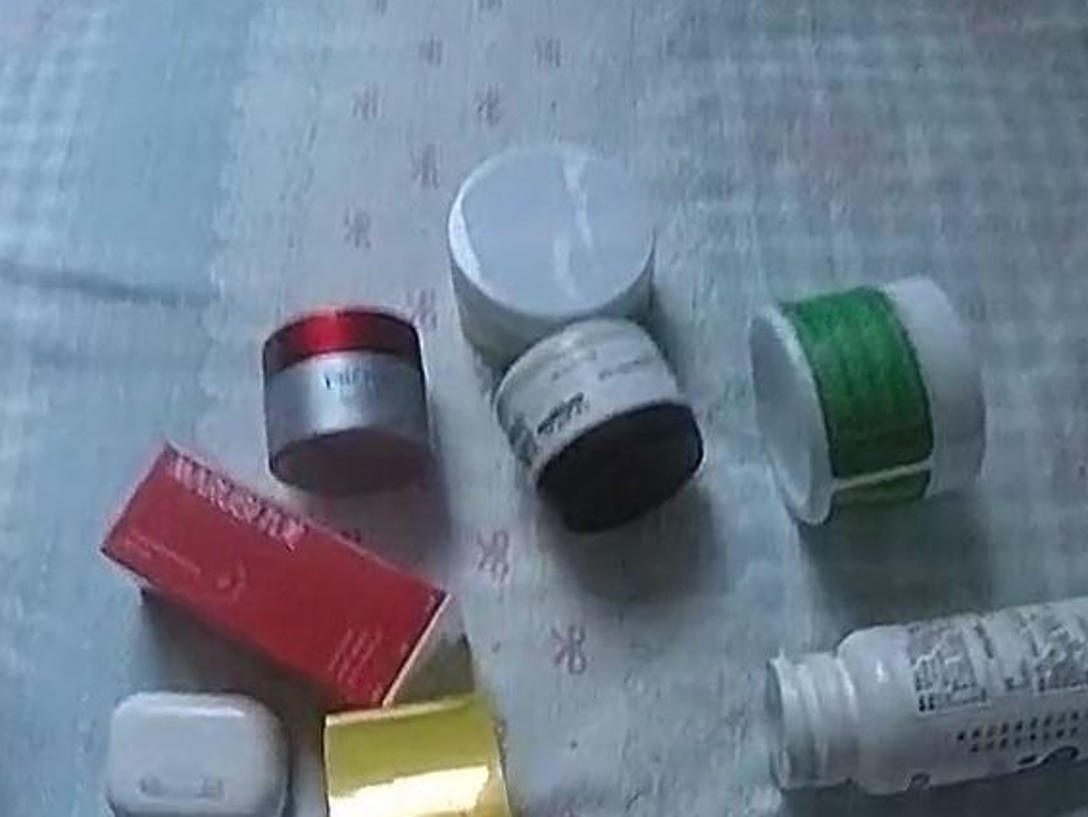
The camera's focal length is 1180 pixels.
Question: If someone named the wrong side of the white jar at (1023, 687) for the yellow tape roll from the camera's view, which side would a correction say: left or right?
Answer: left

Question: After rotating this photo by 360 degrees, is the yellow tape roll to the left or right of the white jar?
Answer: left

